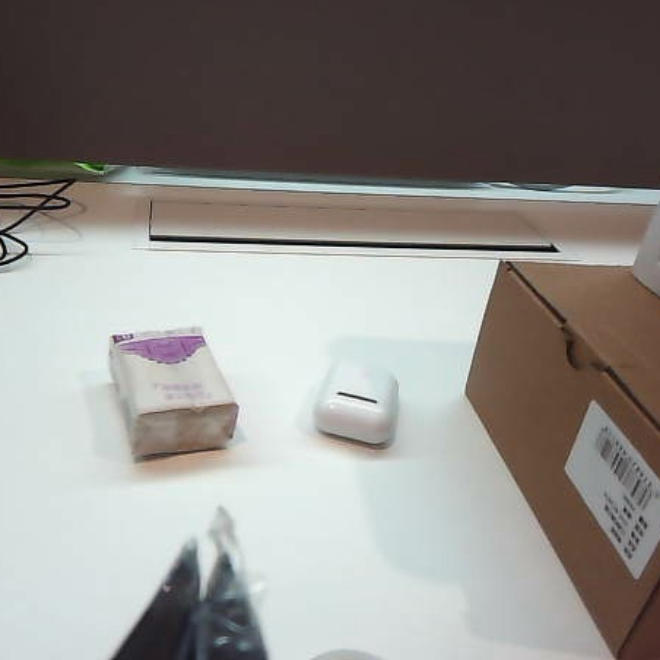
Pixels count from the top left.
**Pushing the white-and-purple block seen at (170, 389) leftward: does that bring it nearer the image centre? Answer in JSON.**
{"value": "no"}

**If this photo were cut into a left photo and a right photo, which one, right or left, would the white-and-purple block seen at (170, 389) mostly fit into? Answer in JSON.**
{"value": "left"}

